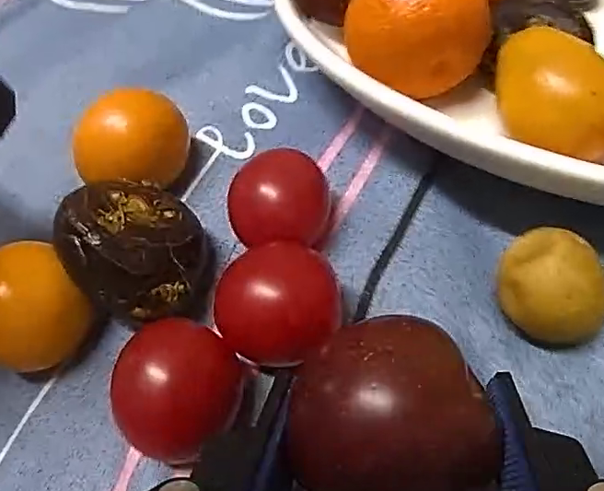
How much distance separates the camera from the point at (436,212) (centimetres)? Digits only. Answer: 15.9
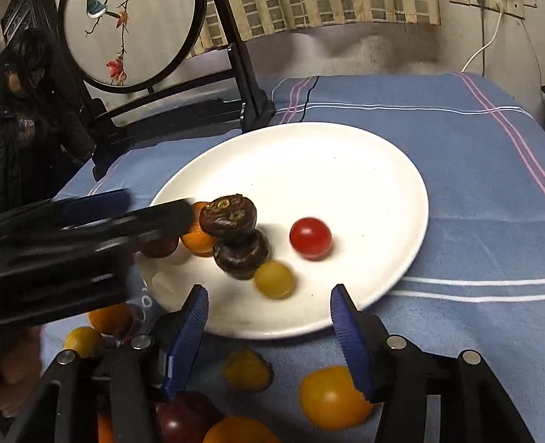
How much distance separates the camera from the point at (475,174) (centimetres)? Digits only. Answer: 22.4
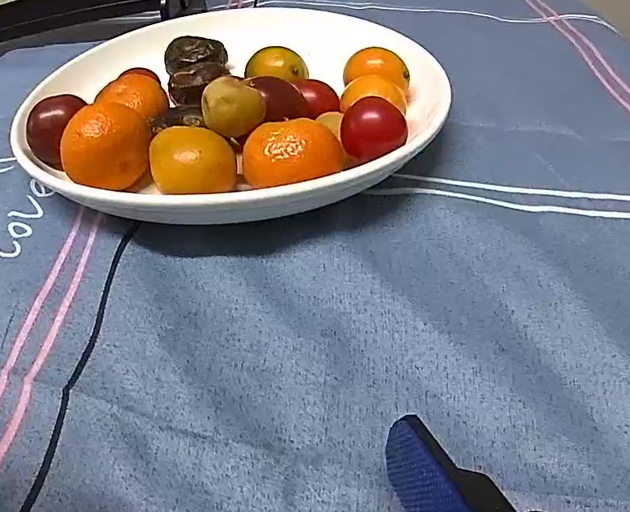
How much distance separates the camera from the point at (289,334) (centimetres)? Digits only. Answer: 18.3
